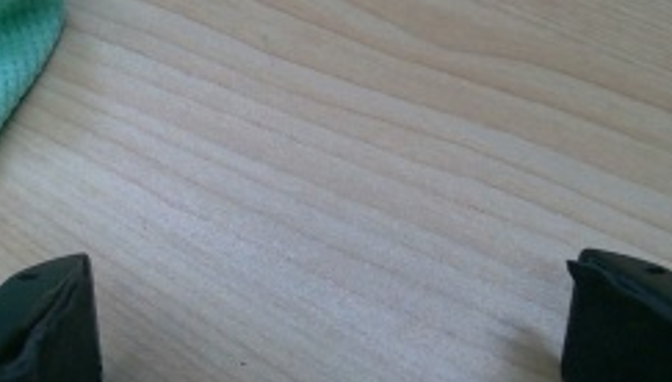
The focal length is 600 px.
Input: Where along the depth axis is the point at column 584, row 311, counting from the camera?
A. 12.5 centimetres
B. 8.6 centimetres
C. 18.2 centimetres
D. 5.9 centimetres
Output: B. 8.6 centimetres
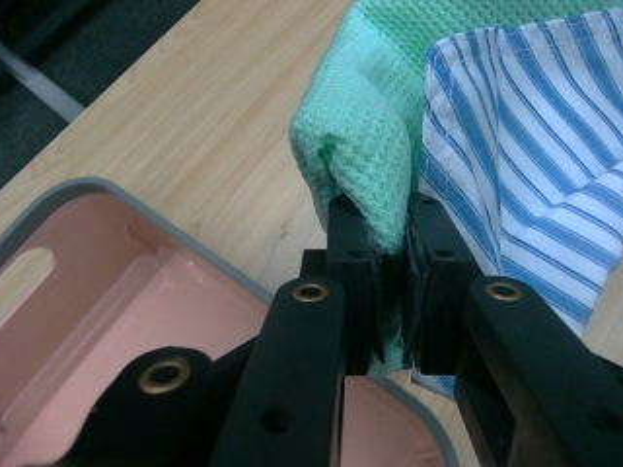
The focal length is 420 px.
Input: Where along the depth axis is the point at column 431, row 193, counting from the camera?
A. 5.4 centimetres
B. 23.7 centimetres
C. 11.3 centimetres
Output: C. 11.3 centimetres
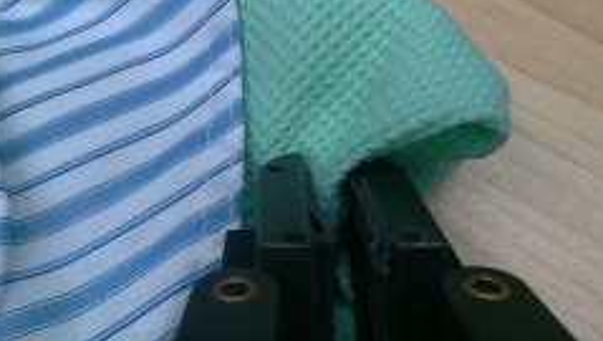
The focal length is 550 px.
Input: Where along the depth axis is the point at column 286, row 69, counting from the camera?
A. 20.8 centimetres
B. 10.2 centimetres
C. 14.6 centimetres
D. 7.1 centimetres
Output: B. 10.2 centimetres
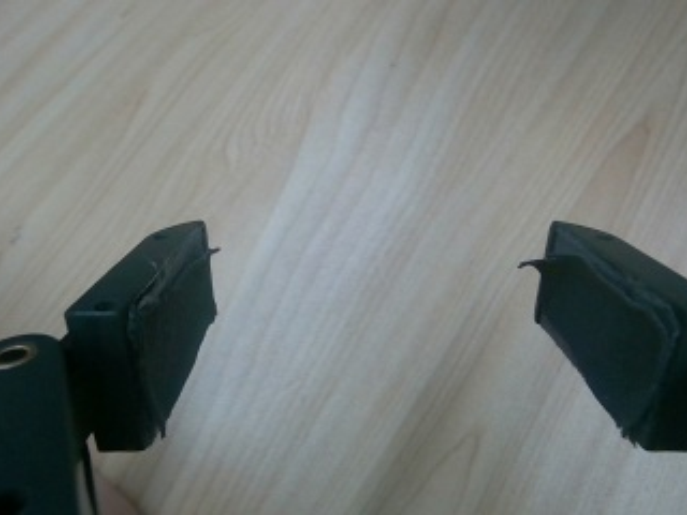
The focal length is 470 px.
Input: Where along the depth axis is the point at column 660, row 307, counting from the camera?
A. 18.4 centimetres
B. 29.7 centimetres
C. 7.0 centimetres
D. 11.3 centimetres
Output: C. 7.0 centimetres
